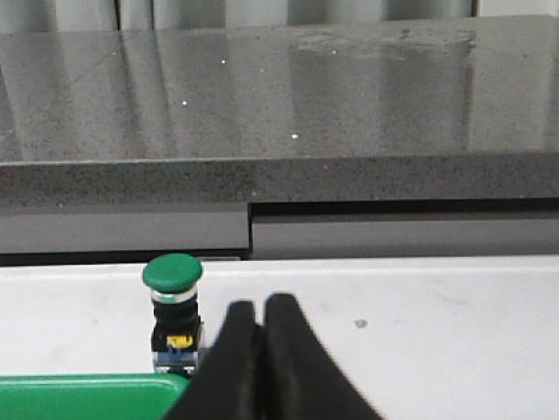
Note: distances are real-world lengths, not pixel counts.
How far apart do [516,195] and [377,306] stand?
14.7cm

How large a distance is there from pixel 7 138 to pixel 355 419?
58.3 centimetres

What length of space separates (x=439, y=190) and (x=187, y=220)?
213mm

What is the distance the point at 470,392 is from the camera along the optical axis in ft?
1.406

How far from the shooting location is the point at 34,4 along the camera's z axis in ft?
3.653

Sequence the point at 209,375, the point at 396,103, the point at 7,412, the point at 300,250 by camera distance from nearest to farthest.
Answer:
1. the point at 209,375
2. the point at 7,412
3. the point at 300,250
4. the point at 396,103

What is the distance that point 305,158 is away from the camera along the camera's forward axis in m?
0.529

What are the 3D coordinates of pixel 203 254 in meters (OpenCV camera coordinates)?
(-0.067, 0.040, 0.589)

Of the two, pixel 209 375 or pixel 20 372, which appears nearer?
pixel 209 375

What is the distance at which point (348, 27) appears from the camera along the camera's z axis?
106.0 centimetres

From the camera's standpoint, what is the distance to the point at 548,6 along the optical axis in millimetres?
1082

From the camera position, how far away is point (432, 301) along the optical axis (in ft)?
1.698

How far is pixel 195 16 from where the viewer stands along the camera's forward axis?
3.687 feet

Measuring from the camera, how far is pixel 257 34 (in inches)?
40.78

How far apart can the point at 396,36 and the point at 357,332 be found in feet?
2.010

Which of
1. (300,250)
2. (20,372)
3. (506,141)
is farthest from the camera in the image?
(300,250)

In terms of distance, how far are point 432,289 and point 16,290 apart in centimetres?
33.7

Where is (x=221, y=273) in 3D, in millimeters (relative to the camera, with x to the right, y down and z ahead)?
(-49, 53, 559)

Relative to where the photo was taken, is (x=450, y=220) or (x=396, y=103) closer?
(x=450, y=220)

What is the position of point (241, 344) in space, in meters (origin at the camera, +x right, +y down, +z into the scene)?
(-0.005, 0.019, 0.096)

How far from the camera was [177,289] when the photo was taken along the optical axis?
40.7cm

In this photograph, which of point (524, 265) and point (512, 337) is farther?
point (524, 265)

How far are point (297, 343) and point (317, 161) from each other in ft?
1.437
